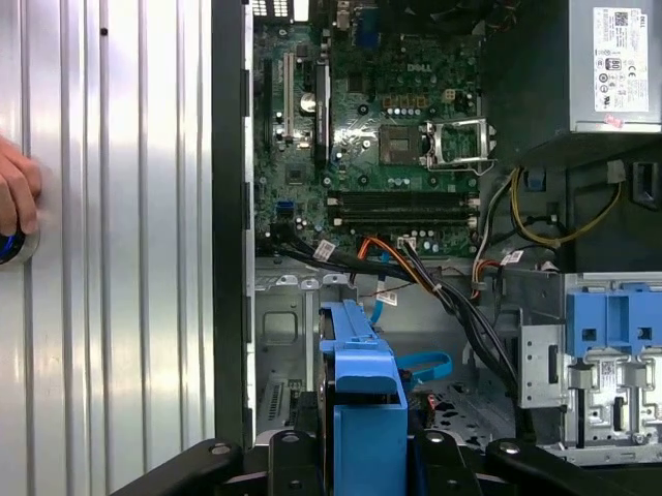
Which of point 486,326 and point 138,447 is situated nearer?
point 486,326

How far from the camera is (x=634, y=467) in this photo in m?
0.297

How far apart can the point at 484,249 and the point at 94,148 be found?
42.8 centimetres

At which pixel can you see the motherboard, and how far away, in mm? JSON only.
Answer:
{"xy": [393, 134], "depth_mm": 433}

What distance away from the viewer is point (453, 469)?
10.1cm

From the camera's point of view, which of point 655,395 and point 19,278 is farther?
point 19,278

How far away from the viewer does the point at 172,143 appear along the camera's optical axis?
1.436ft

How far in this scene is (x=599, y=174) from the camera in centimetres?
40.5

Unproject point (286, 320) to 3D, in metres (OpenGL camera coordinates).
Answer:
(-0.047, -0.072, -0.443)

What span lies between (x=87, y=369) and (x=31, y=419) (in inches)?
3.06

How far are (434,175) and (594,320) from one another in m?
0.213

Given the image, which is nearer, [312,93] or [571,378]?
[571,378]

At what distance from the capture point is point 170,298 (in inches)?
17.20

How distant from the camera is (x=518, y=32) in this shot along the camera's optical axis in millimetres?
369

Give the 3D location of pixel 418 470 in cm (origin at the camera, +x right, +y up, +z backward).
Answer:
(2.4, -5.8, -10.8)

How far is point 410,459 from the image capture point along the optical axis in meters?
0.121

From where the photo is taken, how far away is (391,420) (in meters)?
0.120

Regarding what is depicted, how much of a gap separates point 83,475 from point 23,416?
0.289 ft
